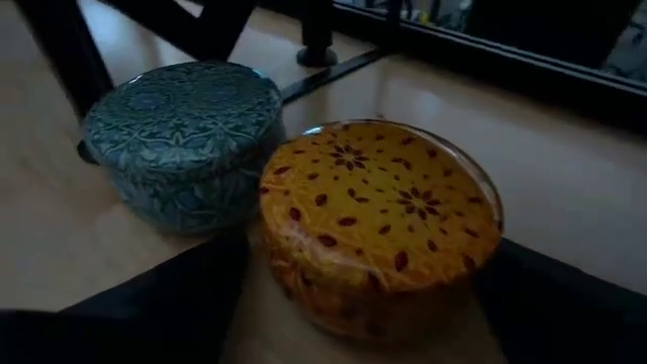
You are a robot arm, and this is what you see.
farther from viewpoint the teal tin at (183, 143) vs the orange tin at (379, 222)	the teal tin
